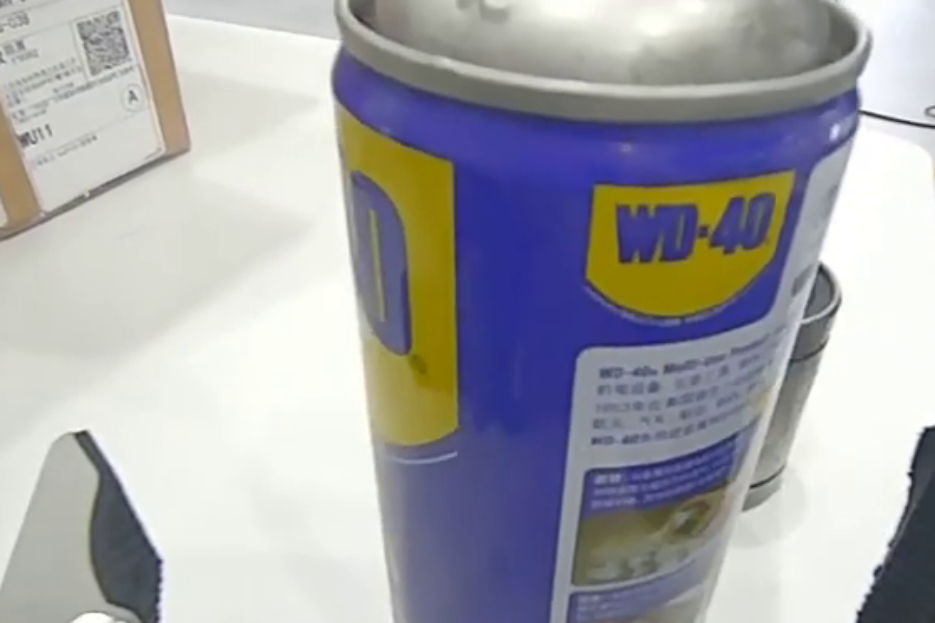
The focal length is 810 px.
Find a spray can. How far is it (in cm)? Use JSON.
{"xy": [590, 200], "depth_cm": 7.8}
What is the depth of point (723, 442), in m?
0.106
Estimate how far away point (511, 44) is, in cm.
7.5
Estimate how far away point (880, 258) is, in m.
0.375
